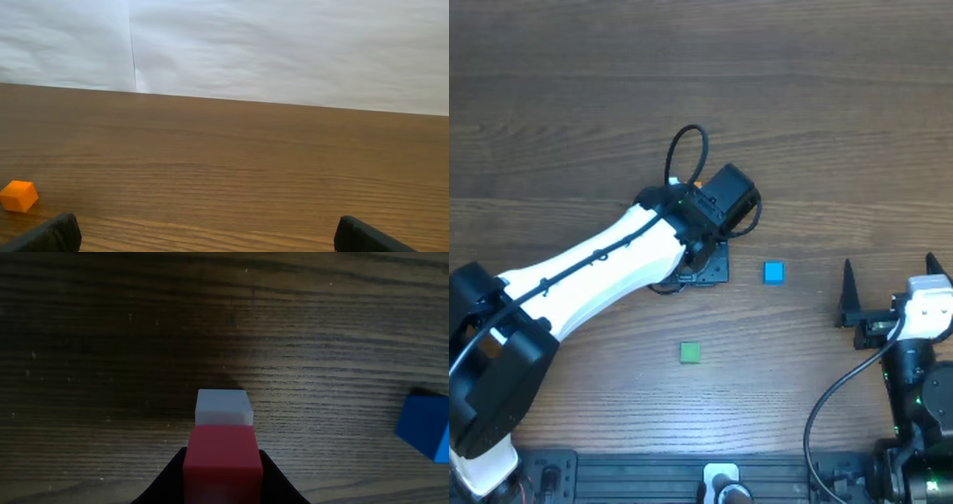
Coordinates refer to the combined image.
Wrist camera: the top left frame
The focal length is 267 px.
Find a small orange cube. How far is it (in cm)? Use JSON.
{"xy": [18, 194], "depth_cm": 31.3}
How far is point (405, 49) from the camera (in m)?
0.536
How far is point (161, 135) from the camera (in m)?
0.487
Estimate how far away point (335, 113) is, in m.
0.593
